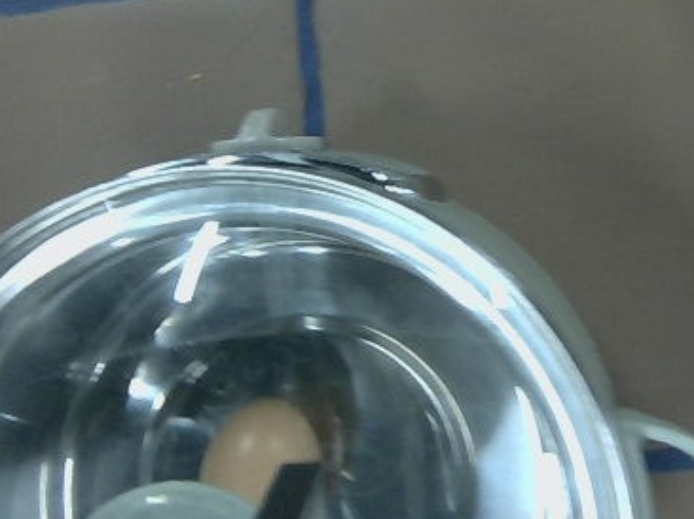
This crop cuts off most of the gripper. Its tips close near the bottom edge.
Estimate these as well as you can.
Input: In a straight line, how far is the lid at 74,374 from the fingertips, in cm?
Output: Measured at the fingertips, my distance to the lid at 74,374 is 23.5 cm.
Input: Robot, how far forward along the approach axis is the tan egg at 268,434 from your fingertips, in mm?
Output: Ignoring sideways offset, the tan egg at 268,434 is ahead of the fingertips along the gripper's axis by 151 mm.
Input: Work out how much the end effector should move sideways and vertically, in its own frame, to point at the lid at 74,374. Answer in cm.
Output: The sideways and vertical offset from the gripper's axis to the lid at 74,374 is 16.2 cm left and 3.2 cm down.
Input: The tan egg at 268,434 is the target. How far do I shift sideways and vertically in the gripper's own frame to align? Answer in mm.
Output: The sideways and vertical offset from the gripper's axis to the tan egg at 268,434 is 86 mm left and 49 mm down.
